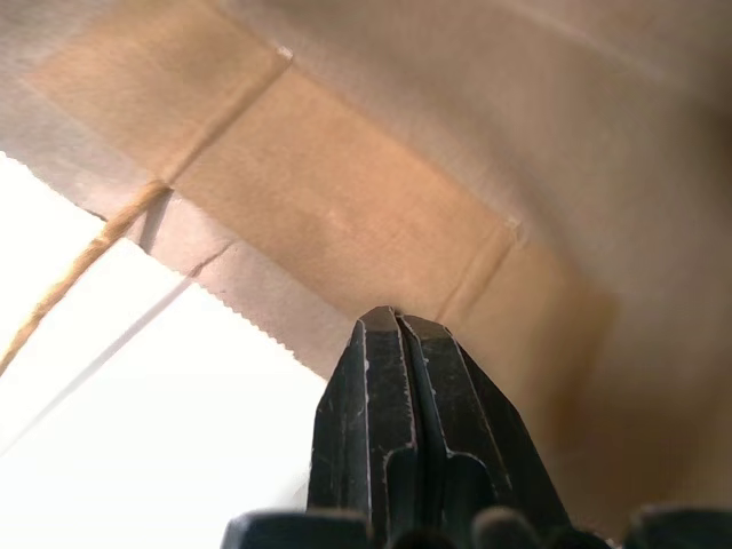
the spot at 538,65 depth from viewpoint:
12.5 cm
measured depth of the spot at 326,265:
10.7 cm
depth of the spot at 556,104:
12.4 cm
